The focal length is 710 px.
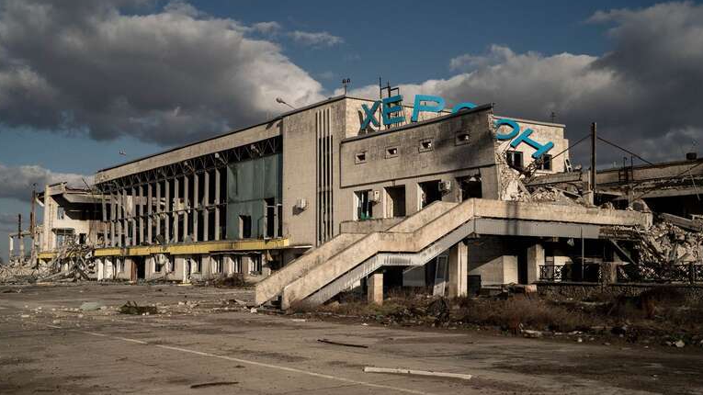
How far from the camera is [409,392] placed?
31.3 ft

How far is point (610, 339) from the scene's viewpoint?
53.5 feet

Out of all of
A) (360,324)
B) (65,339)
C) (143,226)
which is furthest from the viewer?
(143,226)

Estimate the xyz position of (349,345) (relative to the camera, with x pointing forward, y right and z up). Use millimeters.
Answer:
(15074, -39, -3148)

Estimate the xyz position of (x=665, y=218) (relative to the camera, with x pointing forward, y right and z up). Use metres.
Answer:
(34.83, 15.35, -1.01)

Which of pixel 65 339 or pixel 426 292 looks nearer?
pixel 65 339

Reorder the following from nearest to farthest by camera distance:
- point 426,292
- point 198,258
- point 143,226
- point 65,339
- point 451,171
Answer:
point 65,339, point 426,292, point 451,171, point 198,258, point 143,226

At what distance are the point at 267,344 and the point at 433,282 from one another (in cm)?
1693

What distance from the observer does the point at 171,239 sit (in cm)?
6719

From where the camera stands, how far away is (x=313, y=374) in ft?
36.9

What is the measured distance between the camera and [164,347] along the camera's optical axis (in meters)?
15.0

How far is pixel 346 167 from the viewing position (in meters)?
43.6

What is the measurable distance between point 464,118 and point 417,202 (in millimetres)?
5513

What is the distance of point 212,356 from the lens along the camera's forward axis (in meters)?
13.5

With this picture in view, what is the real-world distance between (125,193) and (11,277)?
15311 mm

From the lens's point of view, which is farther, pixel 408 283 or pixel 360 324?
pixel 408 283

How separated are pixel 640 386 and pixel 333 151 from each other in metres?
35.6

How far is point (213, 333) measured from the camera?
710 inches

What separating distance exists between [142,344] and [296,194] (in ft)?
108

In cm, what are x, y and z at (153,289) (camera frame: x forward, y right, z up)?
(4671, -1301, -608)

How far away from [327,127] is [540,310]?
2823cm

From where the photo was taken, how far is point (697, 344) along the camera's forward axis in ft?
50.1
